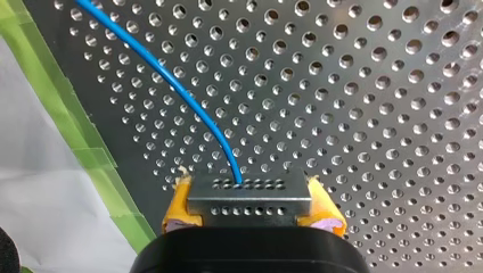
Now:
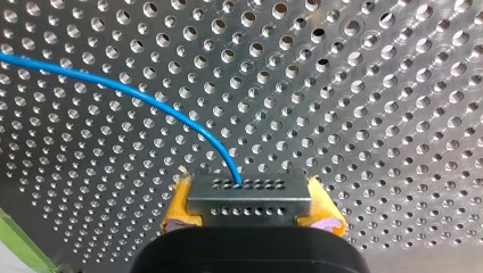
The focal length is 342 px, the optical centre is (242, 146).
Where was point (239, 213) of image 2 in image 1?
moved
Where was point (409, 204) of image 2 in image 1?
out of view
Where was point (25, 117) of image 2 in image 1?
[190, 113]
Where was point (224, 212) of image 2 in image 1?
moved
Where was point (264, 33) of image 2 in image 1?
out of view
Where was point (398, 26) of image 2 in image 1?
out of view
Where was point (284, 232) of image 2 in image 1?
on the gripper
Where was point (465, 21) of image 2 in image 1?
out of view
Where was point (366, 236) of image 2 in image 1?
out of view
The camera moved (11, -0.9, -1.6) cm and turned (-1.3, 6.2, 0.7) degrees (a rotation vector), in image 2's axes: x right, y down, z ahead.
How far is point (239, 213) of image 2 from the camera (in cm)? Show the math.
Same point in image 1: it moved, so can't triangulate
Estimated depth ≈ 11.5 cm
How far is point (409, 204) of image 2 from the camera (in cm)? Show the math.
Same point in image 1: out of view, so can't triangulate
Estimated depth ≈ 28.7 cm
